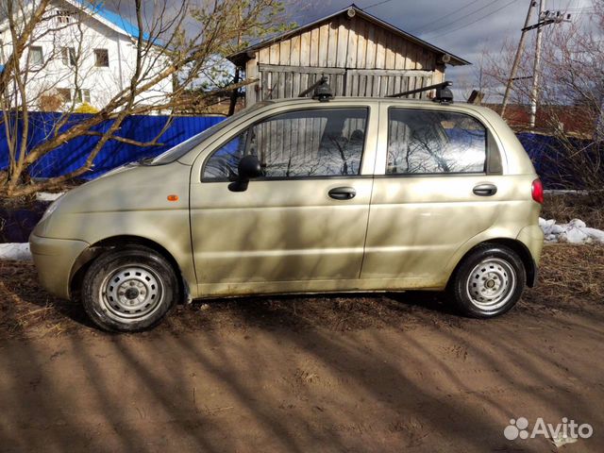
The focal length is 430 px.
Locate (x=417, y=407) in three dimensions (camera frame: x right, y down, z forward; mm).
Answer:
(697, 1090, 2617)

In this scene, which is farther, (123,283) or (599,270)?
(599,270)

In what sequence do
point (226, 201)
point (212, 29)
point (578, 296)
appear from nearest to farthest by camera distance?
1. point (226, 201)
2. point (578, 296)
3. point (212, 29)

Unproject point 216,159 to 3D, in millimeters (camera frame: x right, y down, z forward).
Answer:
(-657, -512, 3338)

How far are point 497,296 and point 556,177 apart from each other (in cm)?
785

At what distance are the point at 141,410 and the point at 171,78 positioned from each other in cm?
792

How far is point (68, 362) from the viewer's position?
119 inches

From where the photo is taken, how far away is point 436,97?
377 centimetres

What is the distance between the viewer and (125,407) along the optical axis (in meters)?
2.57

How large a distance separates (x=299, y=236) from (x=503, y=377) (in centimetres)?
174

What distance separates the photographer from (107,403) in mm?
2607

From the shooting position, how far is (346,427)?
2432mm

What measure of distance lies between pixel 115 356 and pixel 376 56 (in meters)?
8.52

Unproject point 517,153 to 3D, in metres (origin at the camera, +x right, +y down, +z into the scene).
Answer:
(1.82, -0.62, 3.66)

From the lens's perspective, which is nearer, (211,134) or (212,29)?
(211,134)

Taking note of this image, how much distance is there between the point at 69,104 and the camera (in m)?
12.4

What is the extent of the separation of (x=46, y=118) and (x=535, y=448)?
39.6 feet

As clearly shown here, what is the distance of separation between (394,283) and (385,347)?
0.60 meters

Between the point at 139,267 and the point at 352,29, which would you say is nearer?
the point at 139,267

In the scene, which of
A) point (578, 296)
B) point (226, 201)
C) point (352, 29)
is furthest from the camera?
point (352, 29)

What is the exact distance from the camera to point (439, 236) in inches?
141

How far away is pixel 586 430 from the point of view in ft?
8.02

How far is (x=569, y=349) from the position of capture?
3.36 meters
